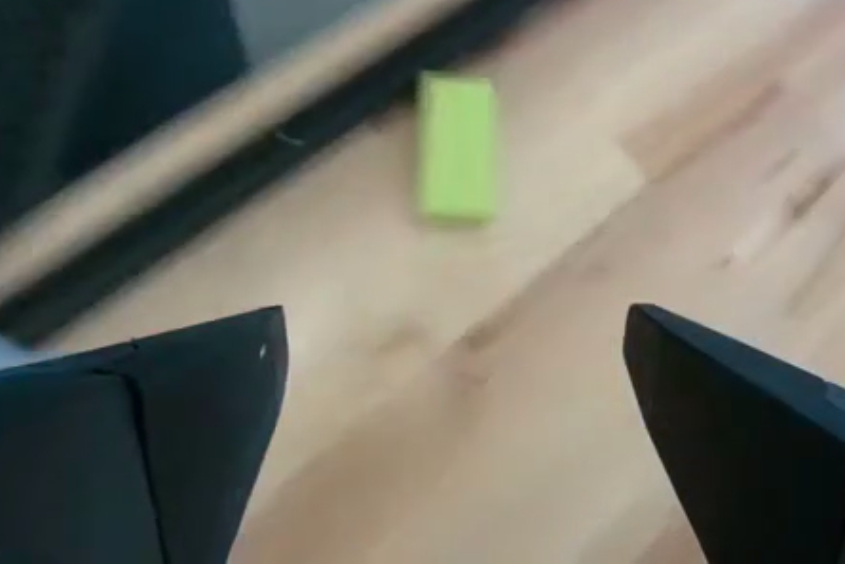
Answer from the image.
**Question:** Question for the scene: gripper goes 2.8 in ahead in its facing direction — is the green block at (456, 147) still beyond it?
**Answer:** yes

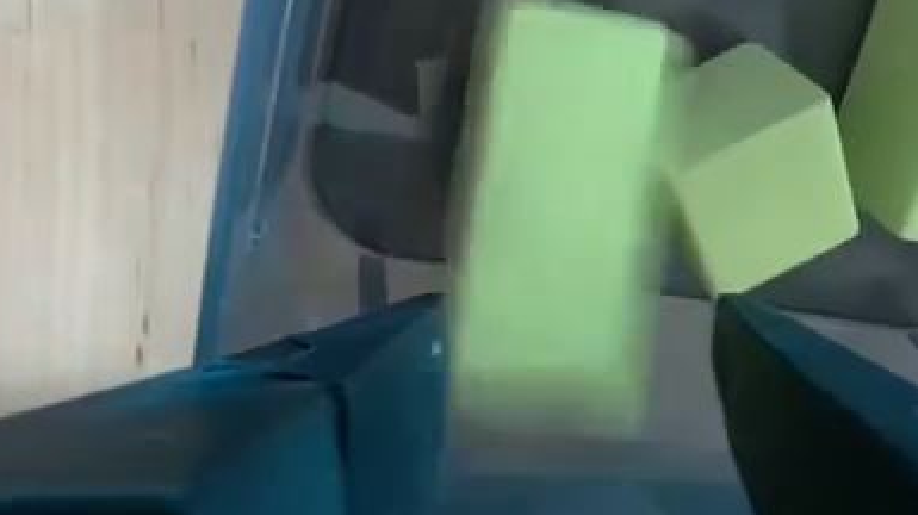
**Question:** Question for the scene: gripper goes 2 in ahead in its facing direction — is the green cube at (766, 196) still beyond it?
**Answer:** no

